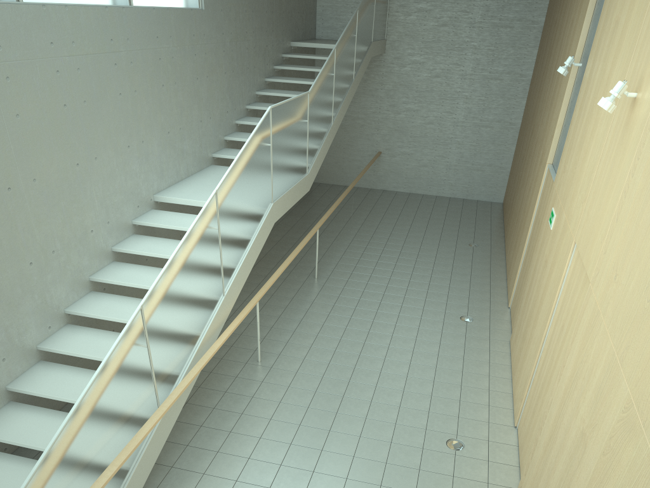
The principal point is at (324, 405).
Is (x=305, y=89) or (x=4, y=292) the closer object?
(x=4, y=292)

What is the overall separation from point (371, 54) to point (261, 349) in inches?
281

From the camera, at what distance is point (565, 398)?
390 cm

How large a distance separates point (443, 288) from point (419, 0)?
6.81 metres

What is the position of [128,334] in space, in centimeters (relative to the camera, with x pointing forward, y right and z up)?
(391, -143, 51)

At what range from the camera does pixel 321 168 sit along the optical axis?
13372 millimetres

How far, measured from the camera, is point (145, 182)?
255 inches

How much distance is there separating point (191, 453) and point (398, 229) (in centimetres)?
753

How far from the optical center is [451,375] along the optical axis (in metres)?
6.57

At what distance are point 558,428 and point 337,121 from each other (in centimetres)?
687

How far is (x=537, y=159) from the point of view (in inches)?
313

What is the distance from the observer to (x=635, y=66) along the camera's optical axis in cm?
368

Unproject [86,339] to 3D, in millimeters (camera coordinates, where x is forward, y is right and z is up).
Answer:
(5327, -2361, 651)

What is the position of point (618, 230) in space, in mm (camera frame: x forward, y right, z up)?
(3385, 1843, 1099)

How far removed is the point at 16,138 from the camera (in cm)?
454

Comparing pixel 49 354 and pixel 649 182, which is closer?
pixel 649 182

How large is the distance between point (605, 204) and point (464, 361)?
3185mm

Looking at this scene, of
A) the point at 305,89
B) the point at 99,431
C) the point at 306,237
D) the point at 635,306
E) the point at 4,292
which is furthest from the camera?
the point at 305,89

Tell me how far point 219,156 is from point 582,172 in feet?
17.4

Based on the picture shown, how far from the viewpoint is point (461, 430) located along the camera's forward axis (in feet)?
18.7

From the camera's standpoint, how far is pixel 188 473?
16.5 feet

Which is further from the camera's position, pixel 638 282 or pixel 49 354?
pixel 49 354

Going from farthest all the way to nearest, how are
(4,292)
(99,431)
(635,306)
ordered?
(4,292) > (99,431) > (635,306)
